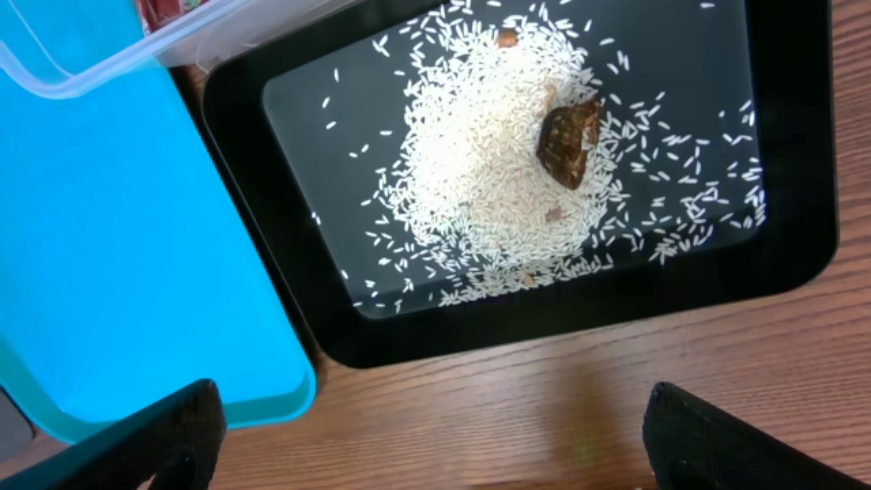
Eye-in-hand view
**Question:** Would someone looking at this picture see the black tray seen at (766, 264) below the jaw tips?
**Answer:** No.

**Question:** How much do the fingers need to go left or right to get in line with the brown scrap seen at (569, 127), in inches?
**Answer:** 2.5 in to the right or so.

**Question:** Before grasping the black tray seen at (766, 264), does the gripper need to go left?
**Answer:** No

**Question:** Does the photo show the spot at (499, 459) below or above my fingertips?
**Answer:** The spot at (499, 459) appears below the fingertips in the photo.

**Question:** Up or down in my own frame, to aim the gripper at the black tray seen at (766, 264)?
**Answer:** Shift down.

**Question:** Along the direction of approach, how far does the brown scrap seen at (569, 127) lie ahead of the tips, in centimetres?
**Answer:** 14.2 cm along the approach axis.

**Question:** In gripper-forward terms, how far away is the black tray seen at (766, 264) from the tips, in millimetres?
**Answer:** About 134 mm along the axis.

